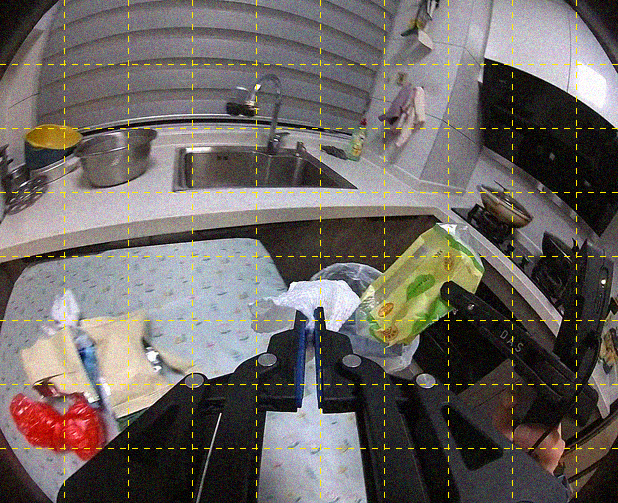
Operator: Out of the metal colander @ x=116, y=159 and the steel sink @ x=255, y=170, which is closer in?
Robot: The metal colander.
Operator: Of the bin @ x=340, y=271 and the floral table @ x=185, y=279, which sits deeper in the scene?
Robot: The bin.
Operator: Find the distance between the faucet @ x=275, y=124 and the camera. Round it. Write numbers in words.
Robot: Eighty-two centimetres.
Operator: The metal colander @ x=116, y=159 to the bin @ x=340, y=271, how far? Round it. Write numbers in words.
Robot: Sixty-two centimetres.
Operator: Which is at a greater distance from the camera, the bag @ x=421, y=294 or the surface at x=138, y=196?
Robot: The surface at x=138, y=196.
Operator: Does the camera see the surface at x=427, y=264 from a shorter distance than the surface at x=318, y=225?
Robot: Yes.
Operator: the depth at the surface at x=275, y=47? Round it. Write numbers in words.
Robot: Seventy-two centimetres.
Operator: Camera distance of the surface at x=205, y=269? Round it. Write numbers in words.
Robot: Forty-two centimetres.
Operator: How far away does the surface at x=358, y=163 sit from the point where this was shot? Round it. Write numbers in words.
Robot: One hundred six centimetres.
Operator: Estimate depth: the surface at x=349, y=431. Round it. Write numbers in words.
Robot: Twenty-five centimetres.
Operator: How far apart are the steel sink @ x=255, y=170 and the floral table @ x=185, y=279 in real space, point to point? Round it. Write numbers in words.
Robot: Sixty-seven centimetres.
